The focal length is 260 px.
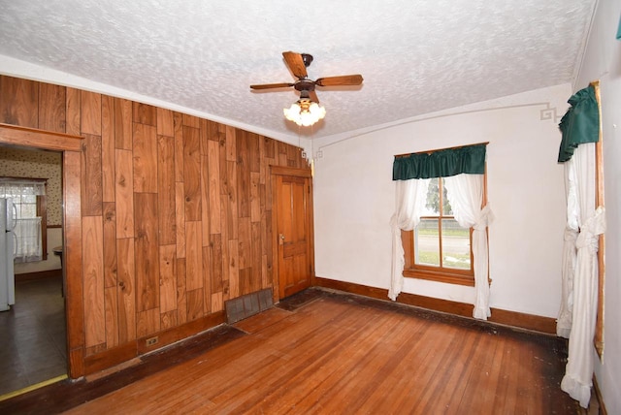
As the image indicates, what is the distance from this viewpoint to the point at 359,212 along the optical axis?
4562 mm

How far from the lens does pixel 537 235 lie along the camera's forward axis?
3.06 metres

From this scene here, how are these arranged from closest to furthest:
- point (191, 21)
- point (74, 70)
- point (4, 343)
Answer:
point (191, 21)
point (74, 70)
point (4, 343)

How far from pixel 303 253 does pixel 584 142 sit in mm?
3988

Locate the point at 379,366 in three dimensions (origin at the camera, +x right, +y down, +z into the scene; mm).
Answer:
(689, 1575, 2541)

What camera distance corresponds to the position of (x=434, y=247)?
386cm

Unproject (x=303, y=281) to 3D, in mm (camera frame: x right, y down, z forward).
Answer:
(-139, 1420, 4898)

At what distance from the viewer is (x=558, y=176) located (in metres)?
2.93

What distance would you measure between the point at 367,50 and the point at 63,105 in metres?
2.89

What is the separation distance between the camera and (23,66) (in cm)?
225

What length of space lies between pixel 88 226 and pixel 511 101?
499 centimetres

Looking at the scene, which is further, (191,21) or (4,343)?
(4,343)

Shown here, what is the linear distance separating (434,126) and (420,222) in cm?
144

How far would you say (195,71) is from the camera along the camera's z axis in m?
2.47

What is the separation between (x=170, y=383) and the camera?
2373 mm

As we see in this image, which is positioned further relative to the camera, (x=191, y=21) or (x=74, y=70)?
(x=74, y=70)

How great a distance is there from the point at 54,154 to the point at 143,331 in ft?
19.4

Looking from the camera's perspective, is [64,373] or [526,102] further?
[526,102]

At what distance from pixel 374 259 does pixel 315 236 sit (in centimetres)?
129

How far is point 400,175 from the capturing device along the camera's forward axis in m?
3.97

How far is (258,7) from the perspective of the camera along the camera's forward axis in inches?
66.8

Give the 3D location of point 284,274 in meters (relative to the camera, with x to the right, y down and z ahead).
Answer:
(-0.46, 1.19, 4.53)

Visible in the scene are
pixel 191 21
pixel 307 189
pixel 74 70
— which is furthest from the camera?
pixel 307 189
